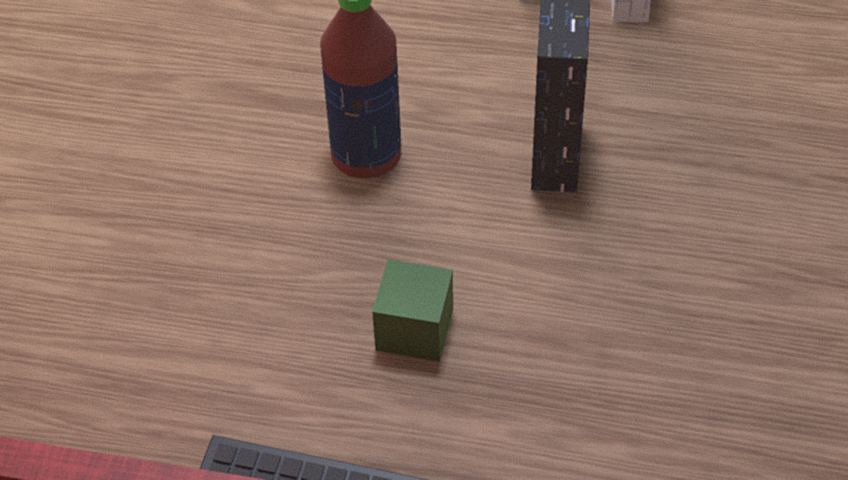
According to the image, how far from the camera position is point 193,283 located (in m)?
1.443

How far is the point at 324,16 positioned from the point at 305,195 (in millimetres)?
247

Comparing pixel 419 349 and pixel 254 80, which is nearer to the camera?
pixel 419 349

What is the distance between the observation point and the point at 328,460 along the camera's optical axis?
1.307 meters

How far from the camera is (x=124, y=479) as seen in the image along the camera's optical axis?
730 mm

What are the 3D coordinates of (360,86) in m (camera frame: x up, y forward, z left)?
(0.138, 1.420, 0.057)

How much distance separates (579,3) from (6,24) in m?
0.633

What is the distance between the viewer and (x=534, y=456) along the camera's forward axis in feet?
4.335

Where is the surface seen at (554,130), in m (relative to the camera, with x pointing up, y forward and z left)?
(0.099, 1.437, -0.119)

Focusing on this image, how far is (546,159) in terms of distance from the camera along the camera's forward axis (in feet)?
4.817

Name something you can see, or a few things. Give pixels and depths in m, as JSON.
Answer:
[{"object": "box", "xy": [560, 94], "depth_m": 1.400}]

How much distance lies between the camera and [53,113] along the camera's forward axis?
1581mm

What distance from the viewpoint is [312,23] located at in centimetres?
165.5

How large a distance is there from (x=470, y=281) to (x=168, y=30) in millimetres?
456

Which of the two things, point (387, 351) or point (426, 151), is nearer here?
point (387, 351)

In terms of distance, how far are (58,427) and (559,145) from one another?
0.512 m

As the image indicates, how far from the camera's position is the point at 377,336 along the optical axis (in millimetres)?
1374

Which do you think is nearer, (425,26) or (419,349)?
(419,349)
